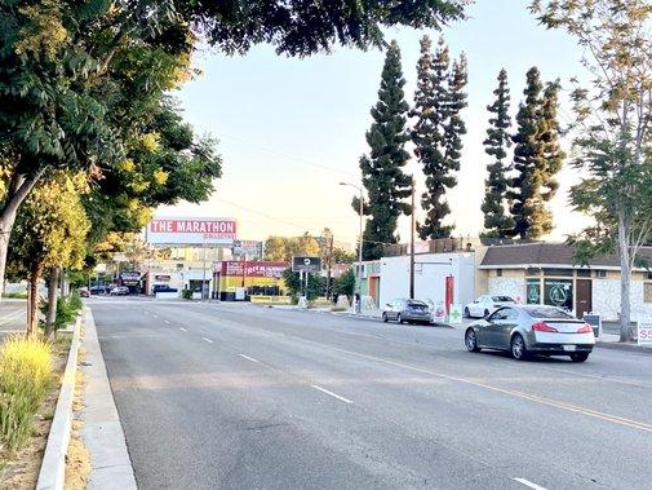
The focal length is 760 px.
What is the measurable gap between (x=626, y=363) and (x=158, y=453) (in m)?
15.4

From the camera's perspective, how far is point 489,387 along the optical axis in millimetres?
13751

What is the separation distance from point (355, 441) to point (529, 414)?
10.5 feet

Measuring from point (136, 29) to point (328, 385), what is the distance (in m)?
8.84

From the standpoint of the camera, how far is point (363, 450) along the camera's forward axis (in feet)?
27.5

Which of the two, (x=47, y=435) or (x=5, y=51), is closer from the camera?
(x=5, y=51)

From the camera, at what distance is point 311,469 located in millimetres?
7487

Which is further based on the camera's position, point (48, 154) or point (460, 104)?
point (460, 104)

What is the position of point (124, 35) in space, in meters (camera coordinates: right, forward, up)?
(-1.87, 7.04, 1.94)

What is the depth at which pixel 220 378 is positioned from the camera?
14.7m

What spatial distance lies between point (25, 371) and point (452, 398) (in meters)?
6.46

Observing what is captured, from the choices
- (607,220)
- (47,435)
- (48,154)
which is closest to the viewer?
(48,154)

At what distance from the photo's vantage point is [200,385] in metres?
13.6

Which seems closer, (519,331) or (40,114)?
(40,114)

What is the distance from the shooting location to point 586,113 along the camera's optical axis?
30069 mm

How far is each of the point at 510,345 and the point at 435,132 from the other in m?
49.1

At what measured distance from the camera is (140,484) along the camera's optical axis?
23.0ft

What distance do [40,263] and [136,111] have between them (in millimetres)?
9720

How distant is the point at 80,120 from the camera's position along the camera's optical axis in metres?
6.07

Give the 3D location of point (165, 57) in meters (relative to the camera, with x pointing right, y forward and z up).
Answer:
(-1.63, 7.71, 1.90)

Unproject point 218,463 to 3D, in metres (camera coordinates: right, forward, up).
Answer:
(-1.09, 7.77, -2.23)

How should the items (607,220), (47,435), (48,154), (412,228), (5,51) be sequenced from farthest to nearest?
(412,228), (607,220), (47,435), (48,154), (5,51)

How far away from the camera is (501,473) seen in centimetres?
736
